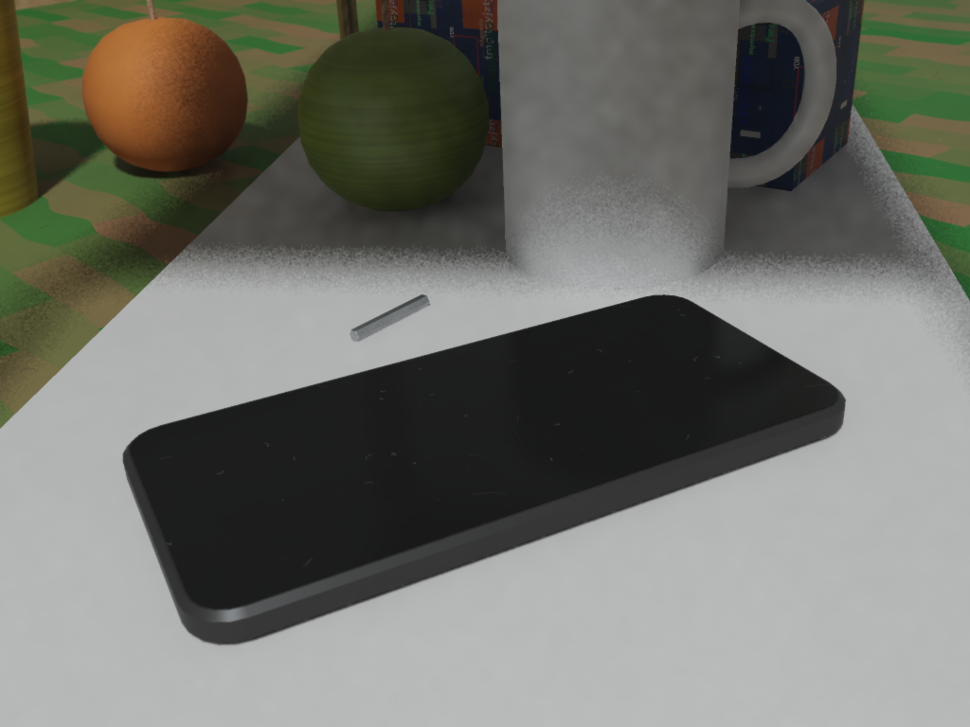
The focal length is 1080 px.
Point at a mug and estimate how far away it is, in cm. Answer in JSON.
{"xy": [636, 132], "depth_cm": 31.3}
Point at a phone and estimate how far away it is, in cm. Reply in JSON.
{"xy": [456, 458], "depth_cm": 23.9}
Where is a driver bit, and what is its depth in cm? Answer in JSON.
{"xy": [388, 317], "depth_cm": 31.8}
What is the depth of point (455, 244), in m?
0.375
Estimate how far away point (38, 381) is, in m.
0.314
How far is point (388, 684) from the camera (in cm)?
19.1
